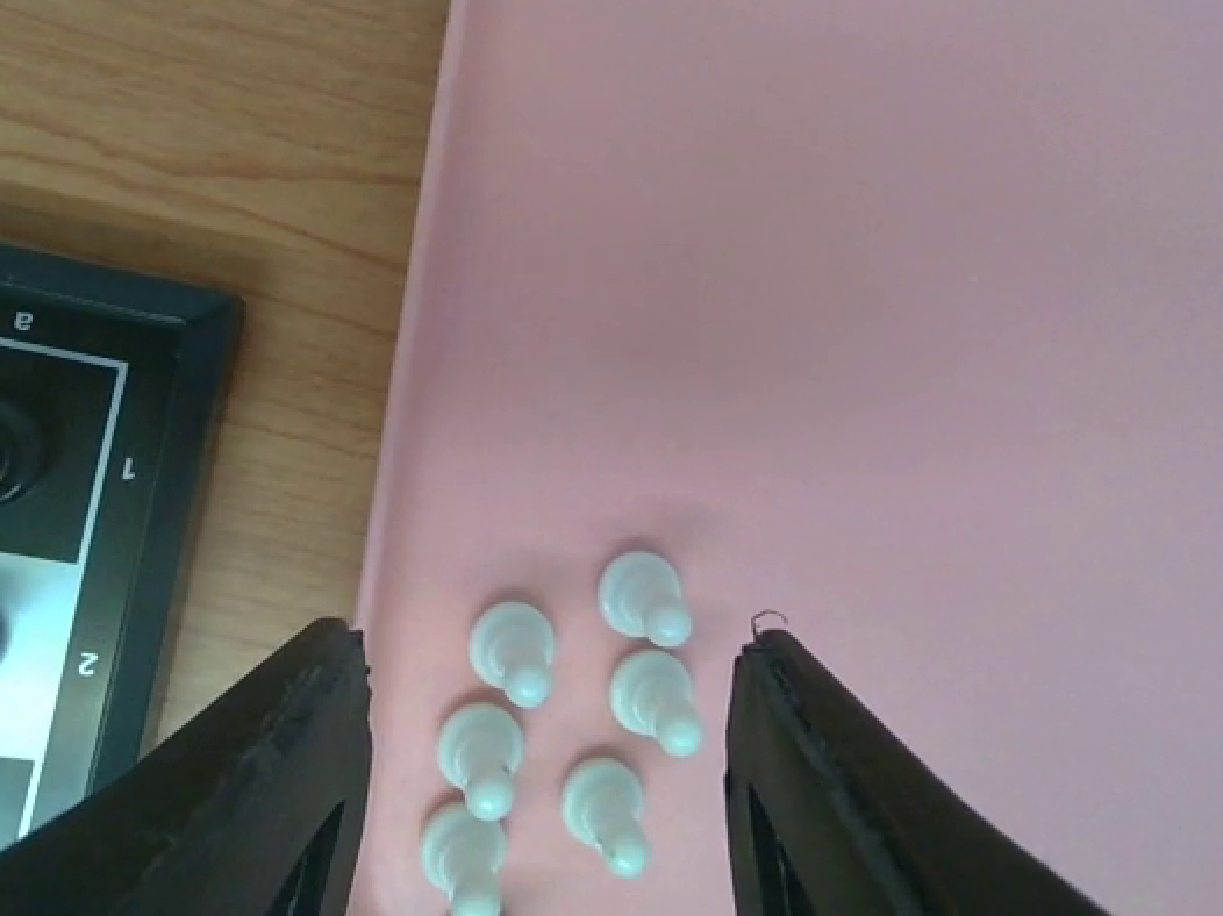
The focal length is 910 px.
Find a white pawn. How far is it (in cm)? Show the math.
Position in the image: (638, 584)
Opposite edges: (627, 552), (654, 643)
Span in pixels = sqrt((654 - 627)^2 + (643 - 552)^2) = 95 px
True span ≈ 1.7 cm
Distance = focal length * true span / span in pixels = 910 * 1.7 / 95 = 16.3 cm
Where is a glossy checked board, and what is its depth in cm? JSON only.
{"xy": [101, 359], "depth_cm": 14.2}
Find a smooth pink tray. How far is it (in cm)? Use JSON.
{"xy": [852, 275], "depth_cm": 18.0}
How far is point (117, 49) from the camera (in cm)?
15.7
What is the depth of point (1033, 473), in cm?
18.8
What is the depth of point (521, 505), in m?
0.169
